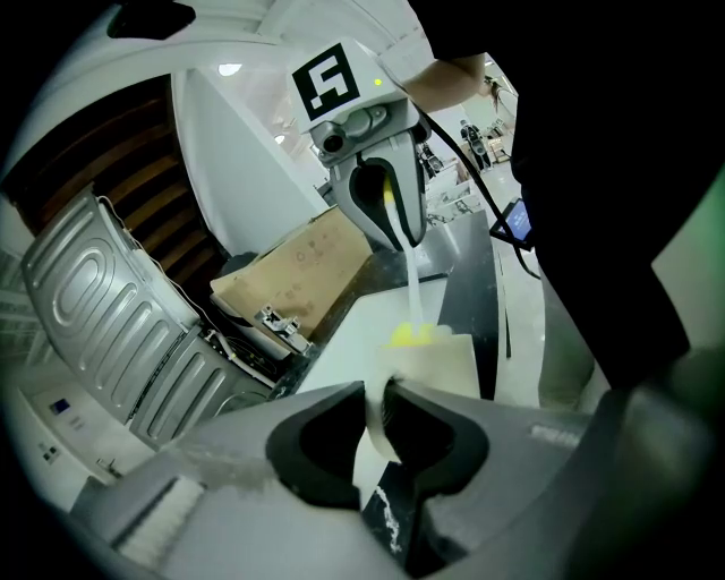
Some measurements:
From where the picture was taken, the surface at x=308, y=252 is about 0.534 m away.
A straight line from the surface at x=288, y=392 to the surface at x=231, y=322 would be 1.087 m long.
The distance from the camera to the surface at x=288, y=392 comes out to 0.363 m.
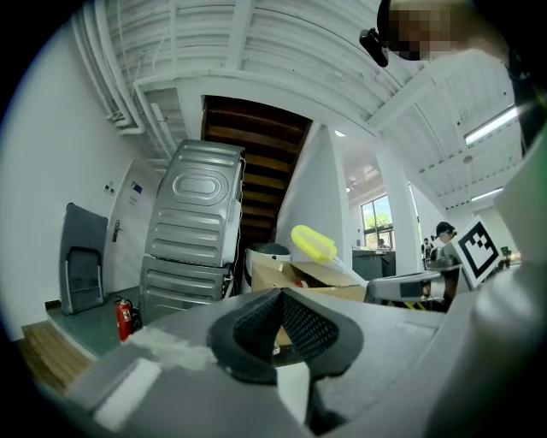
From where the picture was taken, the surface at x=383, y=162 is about 1.264 m away.
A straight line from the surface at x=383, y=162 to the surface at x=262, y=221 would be 2.064 m long.
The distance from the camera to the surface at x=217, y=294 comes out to 0.620 m.
